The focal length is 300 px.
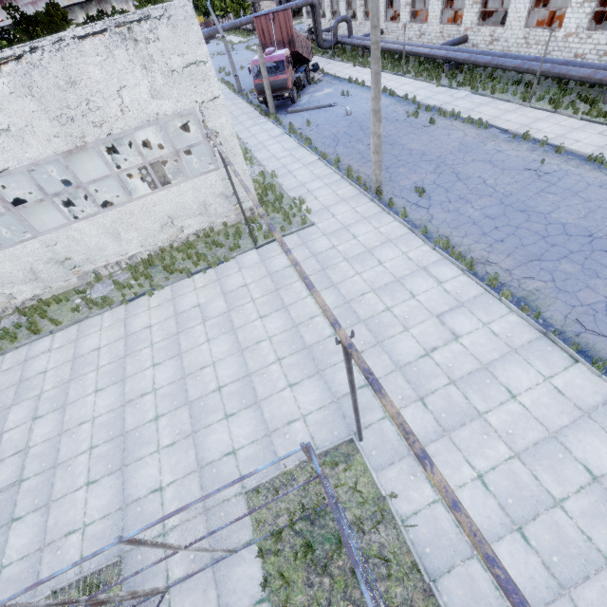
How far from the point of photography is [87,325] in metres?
12.5

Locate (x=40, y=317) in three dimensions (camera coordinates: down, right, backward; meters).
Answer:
(0.60, -11.43, -13.18)

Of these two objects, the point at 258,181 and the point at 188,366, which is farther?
the point at 258,181

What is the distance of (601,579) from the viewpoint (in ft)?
17.6

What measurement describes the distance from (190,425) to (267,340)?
11.1 ft

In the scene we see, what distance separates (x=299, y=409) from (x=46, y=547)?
271 inches

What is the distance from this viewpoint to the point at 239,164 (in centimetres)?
1380

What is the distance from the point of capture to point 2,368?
11.8 meters

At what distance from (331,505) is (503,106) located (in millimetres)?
23763

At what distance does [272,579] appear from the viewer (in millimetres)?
6203

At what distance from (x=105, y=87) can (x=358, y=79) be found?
24.7 meters

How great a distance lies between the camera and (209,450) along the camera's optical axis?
8.18 m

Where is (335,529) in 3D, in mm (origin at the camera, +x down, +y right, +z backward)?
(4868, 684, -6531)

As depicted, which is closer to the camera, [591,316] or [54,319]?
[591,316]

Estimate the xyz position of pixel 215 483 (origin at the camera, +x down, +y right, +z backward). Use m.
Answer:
(4.50, -2.20, -7.60)

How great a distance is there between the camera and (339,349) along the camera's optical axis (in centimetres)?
945

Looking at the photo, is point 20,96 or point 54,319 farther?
point 54,319

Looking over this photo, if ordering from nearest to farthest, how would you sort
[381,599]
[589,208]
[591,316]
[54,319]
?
1. [381,599]
2. [591,316]
3. [589,208]
4. [54,319]

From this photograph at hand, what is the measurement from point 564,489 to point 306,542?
5421mm

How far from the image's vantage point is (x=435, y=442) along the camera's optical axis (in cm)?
726

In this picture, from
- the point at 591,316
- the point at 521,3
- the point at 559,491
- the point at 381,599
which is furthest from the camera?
the point at 521,3

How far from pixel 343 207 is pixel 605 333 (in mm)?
10441

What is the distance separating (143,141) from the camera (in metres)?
23.7
